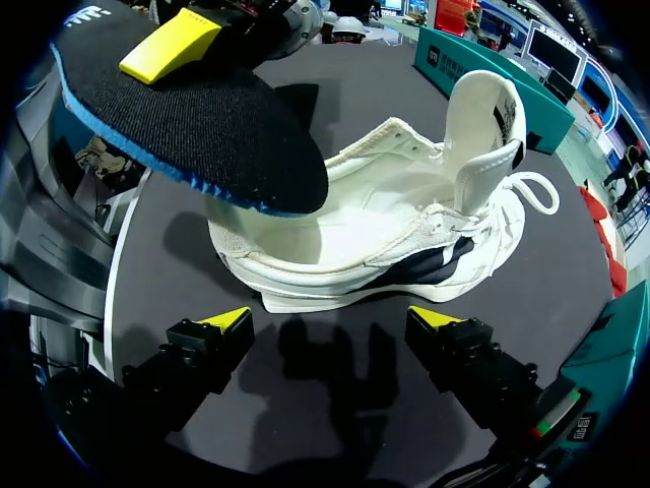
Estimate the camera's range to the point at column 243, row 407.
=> 5.4 in
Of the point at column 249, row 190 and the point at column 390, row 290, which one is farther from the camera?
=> the point at column 390, row 290
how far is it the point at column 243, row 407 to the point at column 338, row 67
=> 25.7 in
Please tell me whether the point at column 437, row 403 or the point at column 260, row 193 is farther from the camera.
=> the point at column 437, row 403
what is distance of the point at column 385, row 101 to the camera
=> 13.1 in
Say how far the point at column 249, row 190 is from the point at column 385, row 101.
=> 14.8 in
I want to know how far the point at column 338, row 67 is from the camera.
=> 16.8 in
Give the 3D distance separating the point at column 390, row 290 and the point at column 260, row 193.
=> 5.9 in
